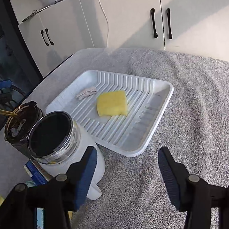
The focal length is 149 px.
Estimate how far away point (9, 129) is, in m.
0.21
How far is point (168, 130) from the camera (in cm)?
27.8
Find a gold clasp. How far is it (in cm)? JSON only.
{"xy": [8, 113], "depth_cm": 18.6}
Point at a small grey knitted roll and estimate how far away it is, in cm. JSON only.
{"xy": [86, 92], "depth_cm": 38.3}
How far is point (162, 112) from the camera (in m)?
0.27
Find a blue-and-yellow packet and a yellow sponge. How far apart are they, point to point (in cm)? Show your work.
Blue-and-yellow packet: at (35, 172), depth ≈ 20.4 cm
Yellow sponge: at (112, 104), depth ≈ 31.7 cm
Offset across the image ≈ 17.4 cm
Depth offset = 31.7 - 20.4 = 11.3 cm
Distance = sqrt(offset across the image^2 + depth offset^2) = sqrt(17.4^2 + 11.3^2) = 20.7 cm
